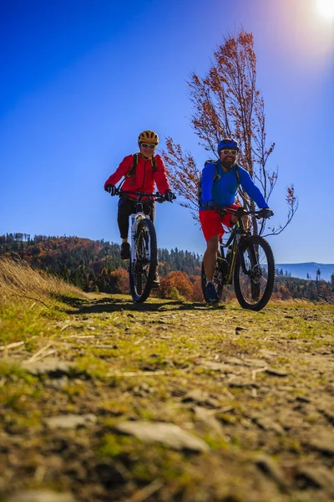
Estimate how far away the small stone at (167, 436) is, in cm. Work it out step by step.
Edge pixels: (117, 424), (208, 447)
True span ≈ 30.0 cm
Span in the image = sqrt((208 - 117)^2 + (447 - 424)^2) = 94 px
Focal length ≈ 360 px
Distance from the camera = focal length * true span / span in the image = 360 * 30.0 / 94 = 114.9 cm
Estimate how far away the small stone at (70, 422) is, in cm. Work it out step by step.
Edge pixels: (45, 422), (96, 421)
True span ≈ 17.3 cm
Span in the image = sqrt((96 - 45)^2 + (422 - 421)^2) = 51 px
Distance from the camera = focal length * true span / span in the image = 360 * 17.3 / 51 = 122.1 cm
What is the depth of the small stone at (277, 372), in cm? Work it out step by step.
Edge pixels: (264, 370), (287, 375)
True span ≈ 13.0 cm
Span in the image = sqrt((287 - 264)^2 + (375 - 370)^2) = 24 px
Distance from the camera = focal length * true span / span in the image = 360 * 13.0 / 24 = 195.0 cm
